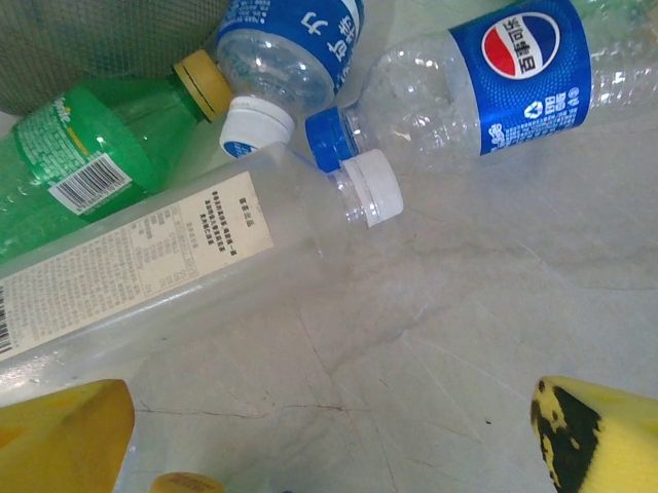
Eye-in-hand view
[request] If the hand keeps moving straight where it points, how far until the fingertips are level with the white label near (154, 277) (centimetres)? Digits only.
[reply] 6.4
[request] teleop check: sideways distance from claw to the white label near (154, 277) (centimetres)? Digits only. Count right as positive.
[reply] -6.6
